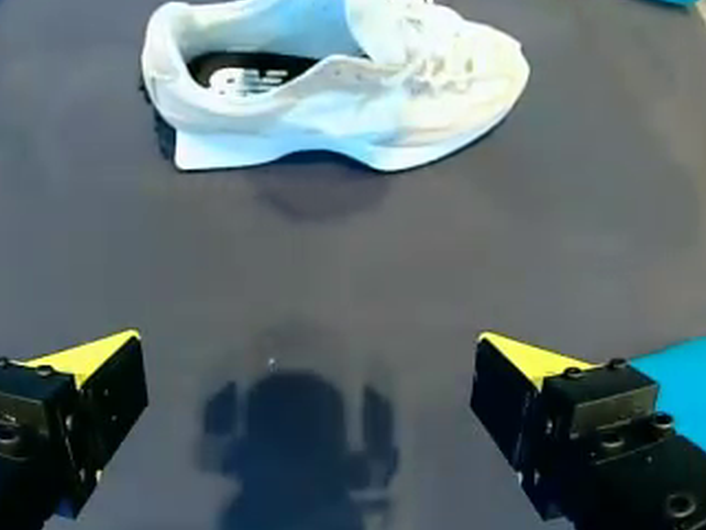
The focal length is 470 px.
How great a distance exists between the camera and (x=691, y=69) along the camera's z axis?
0.414 m

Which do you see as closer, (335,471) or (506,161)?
(335,471)

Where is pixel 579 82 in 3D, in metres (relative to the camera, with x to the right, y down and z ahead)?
(0.224, -0.164, 0.385)

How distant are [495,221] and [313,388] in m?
0.183

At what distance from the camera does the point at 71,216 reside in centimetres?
31.2

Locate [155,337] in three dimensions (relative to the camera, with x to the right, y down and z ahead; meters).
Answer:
(-0.137, 0.056, 0.305)

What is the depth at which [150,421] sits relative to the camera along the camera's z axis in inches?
11.58

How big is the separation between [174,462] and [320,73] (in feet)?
0.906

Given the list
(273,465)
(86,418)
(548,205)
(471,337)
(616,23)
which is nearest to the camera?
(86,418)

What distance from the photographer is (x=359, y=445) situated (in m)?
0.308

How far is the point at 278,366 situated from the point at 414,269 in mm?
118

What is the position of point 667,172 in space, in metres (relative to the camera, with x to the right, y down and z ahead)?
(0.315, -0.073, 0.378)

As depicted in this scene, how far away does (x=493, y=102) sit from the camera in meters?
0.311

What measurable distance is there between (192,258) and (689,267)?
440 mm

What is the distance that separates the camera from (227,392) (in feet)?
1.000

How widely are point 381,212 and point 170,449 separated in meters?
0.231

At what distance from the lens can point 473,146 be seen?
0.358 meters

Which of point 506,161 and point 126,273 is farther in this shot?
point 506,161

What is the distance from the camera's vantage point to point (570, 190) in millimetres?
361

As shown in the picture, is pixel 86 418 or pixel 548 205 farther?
pixel 548 205

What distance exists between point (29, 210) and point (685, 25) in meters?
0.758

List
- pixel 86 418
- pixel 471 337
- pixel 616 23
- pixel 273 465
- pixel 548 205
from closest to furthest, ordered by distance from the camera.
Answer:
1. pixel 86 418
2. pixel 273 465
3. pixel 471 337
4. pixel 548 205
5. pixel 616 23

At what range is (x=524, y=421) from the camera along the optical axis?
9.3 cm
